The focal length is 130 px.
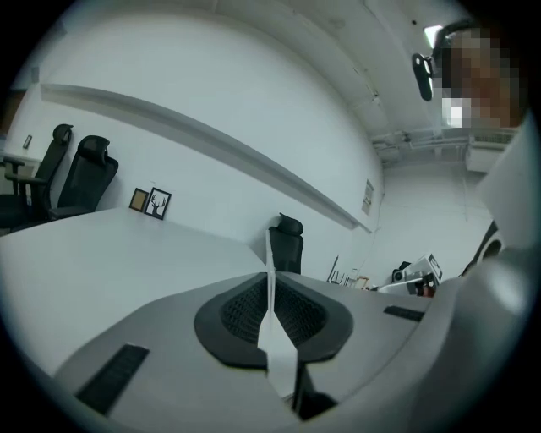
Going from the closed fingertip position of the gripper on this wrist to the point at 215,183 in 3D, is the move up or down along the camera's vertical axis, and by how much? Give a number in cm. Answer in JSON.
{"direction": "up", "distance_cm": 28.9}

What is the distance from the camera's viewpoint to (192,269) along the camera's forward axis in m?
0.411

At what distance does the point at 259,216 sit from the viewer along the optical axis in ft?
3.682

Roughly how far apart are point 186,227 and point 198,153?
0.560m

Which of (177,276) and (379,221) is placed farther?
(379,221)

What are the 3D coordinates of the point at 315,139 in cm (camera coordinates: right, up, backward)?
(47.0, 74.8, -114.2)

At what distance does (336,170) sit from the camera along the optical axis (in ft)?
4.371

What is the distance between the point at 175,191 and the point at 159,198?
12.7 centimetres

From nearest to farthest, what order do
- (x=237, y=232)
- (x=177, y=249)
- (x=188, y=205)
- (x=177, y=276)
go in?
(x=177, y=276), (x=177, y=249), (x=188, y=205), (x=237, y=232)

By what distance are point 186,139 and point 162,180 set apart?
351 millimetres

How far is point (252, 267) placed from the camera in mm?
643

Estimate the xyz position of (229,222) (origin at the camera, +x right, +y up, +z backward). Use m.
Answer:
(-0.324, -0.075, -1.008)

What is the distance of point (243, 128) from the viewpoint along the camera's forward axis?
31.94 inches

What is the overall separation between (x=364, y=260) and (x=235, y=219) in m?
2.542

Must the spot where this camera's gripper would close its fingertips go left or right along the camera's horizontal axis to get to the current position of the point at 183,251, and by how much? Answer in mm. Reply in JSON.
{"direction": "left", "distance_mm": 402}

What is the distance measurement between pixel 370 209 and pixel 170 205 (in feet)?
9.040

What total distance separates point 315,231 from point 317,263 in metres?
0.475

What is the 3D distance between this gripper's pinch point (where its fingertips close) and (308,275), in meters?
1.703

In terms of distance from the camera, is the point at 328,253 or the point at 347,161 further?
the point at 328,253

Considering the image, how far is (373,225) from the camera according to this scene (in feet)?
6.672

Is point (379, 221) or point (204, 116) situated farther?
point (379, 221)

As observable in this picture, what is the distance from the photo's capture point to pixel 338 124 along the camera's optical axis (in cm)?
131.1

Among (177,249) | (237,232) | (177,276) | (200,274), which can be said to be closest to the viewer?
(177,276)

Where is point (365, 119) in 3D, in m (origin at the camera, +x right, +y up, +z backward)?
(1.564, 1.530, -1.486)

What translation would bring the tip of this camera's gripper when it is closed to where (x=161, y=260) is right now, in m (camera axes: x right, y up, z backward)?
(-0.402, -0.116, -0.256)

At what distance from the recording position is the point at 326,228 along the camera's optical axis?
157.1 centimetres

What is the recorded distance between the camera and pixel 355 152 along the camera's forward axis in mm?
1527
